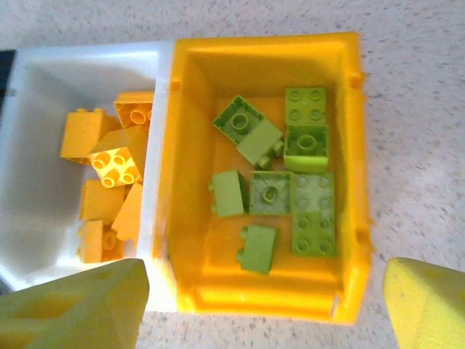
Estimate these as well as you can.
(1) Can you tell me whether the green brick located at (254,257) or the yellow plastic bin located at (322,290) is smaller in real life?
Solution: the green brick
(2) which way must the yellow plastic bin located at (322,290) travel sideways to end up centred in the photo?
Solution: left
